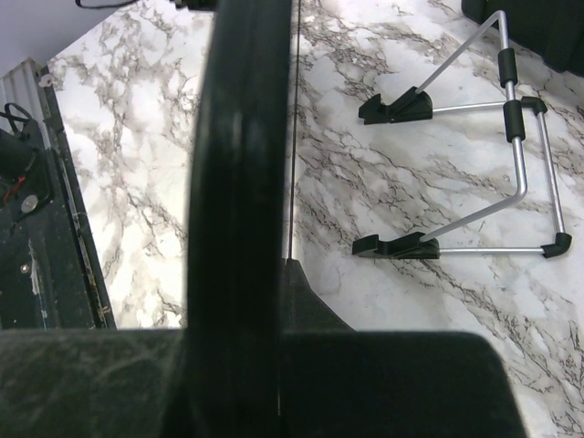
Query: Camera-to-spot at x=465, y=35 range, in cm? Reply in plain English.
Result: About 40 centimeters.
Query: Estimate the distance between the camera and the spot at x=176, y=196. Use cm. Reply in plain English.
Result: About 44 centimeters from the camera.
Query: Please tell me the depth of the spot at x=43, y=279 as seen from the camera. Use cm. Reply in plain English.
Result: Estimated at 46 centimeters.
